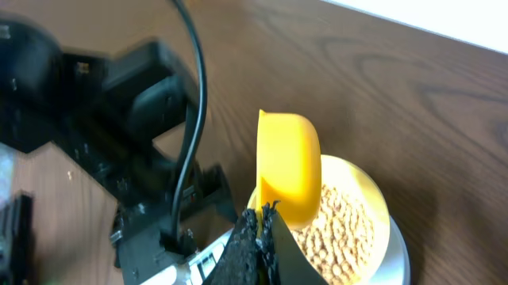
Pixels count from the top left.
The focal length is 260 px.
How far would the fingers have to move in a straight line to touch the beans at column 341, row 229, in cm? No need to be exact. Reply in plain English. Distance from the claw tips to the beans at column 341, row 229 is estimated at 17 centimetres.
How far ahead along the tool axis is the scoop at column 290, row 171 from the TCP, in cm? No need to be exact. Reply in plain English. Moving straight along its axis, the tool tip reaches the level of the scoop at column 290, row 171 after 2 centimetres.
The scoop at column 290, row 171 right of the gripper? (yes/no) yes
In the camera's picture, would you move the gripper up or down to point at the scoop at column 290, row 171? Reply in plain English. In the wrist camera image, pointing straight at the scoop at column 290, row 171 requires the gripper to move up.
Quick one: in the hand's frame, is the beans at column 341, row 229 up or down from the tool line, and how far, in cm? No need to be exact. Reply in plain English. For the arm to point straight at the beans at column 341, row 229, its up/down shift in the end effector's frame is 10 centimetres down.
